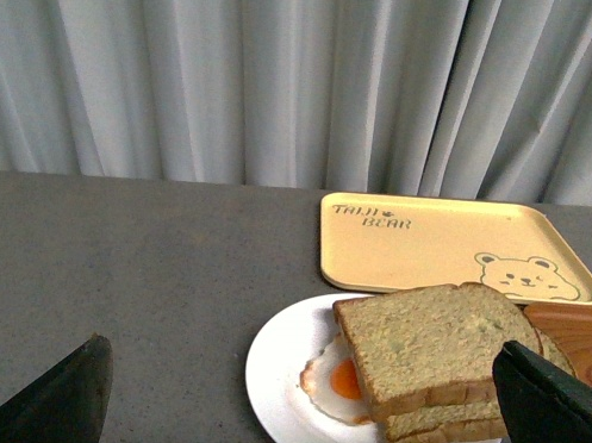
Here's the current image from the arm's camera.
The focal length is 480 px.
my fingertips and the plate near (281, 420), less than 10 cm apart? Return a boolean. false
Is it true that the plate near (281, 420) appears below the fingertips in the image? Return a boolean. true
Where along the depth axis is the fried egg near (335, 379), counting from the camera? 38.9 cm
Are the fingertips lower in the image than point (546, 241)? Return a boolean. true
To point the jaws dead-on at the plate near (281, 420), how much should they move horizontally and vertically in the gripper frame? right 1.0 cm, then down 20.9 cm
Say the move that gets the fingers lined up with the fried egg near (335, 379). right 5.6 cm, then down 21.4 cm
